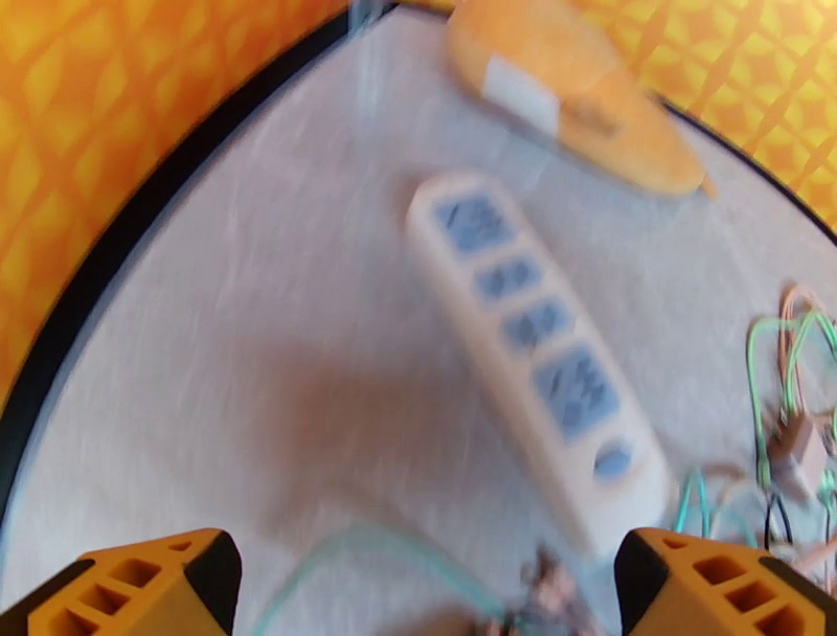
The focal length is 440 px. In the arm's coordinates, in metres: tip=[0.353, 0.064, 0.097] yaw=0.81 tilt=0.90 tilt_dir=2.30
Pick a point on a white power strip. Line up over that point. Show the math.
White power strip: at (577, 421)
Going straight down, the gripper lands at: (404, 535)
Error right in the image ≈ 0.068 m
Error up in the image ≈ 0.044 m
Image right, in the arm's axes = (cos(yaw), sin(yaw)) = (cos(0.81), sin(0.81)) = (0.689, 0.724)
Image up, in the arm's axes = (-sin(yaw), cos(yaw)) = (-0.724, 0.689)
Move = error right × image right + error up × image up = 0.068 × (0.689, 0.724) + 0.044 × (-0.724, 0.689) = (0.015, 0.080) m
Goal = tip + move = (0.353, 0.064) + (0.015, 0.080) = (0.368, 0.144) m
Distance to move = √(0.015² + 0.080²) = 0.081 m
Lined up already (within 0.02 m)? 0.081 ≥ 0.02, so no
